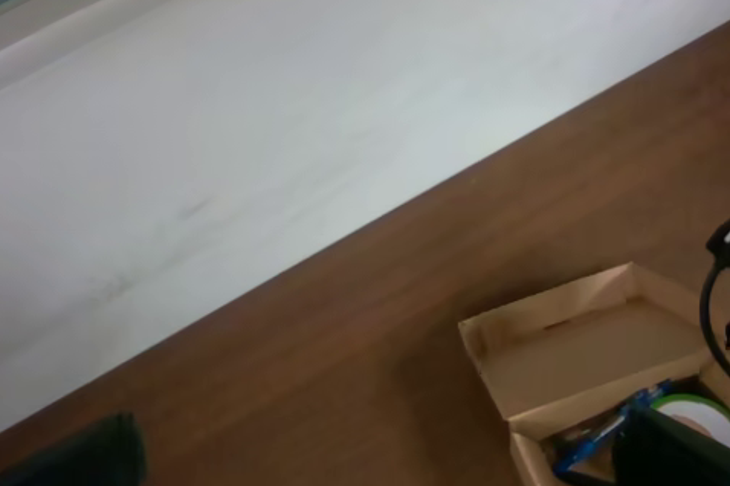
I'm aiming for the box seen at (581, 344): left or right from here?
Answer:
right
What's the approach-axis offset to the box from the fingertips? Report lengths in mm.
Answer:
337
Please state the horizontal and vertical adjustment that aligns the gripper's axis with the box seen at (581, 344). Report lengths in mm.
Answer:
right 198, then down 223
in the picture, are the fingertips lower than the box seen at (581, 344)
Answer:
yes
